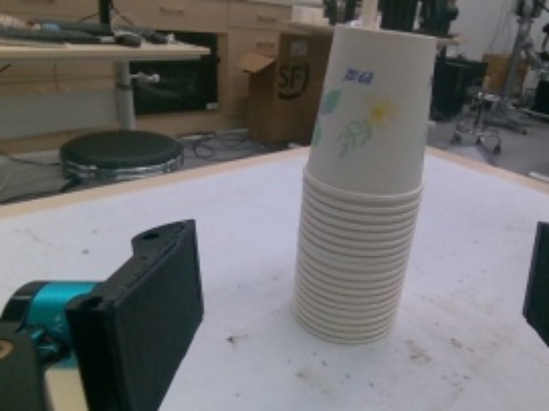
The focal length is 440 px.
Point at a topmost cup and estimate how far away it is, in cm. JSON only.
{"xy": [368, 146], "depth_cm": 22.3}
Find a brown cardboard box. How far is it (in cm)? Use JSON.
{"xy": [287, 75], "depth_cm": 254.2}
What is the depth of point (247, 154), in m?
2.565
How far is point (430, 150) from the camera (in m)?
0.753
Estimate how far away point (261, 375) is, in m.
0.249
